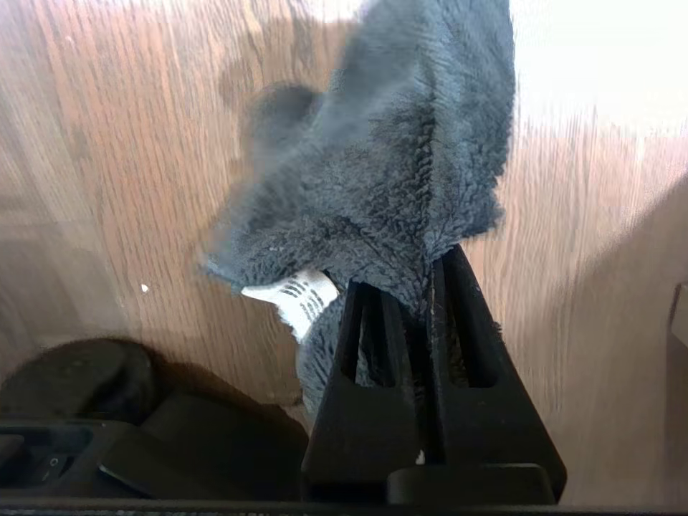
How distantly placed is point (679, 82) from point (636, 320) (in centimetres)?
22.7

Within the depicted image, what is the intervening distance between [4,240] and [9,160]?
8.6 centimetres

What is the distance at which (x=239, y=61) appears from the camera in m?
0.381

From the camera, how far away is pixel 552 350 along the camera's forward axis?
0.468 m

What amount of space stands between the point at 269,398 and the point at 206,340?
0.321 feet

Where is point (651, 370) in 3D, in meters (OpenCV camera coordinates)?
(0.329, 0.121, 0.474)

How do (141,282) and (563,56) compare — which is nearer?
(563,56)

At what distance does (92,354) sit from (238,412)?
0.167 metres

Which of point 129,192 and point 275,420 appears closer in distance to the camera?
point 129,192

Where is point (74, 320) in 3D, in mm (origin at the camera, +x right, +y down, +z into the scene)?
(-289, 67, 512)

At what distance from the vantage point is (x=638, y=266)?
1.400 feet

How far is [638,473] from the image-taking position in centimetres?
52.5

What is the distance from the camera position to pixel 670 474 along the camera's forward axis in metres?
0.521

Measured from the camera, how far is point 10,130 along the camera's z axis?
17.06 inches

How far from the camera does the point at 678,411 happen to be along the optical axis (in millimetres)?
492

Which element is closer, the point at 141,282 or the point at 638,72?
the point at 638,72

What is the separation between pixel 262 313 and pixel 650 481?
0.499 meters

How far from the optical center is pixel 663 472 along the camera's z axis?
0.521 metres

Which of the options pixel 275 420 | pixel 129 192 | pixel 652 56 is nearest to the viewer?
pixel 652 56

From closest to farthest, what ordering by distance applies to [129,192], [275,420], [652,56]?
[652,56] < [129,192] < [275,420]

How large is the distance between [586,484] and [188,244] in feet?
1.754

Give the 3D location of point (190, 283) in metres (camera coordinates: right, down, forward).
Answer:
(-0.154, 0.026, 0.477)

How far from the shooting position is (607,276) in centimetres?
43.2
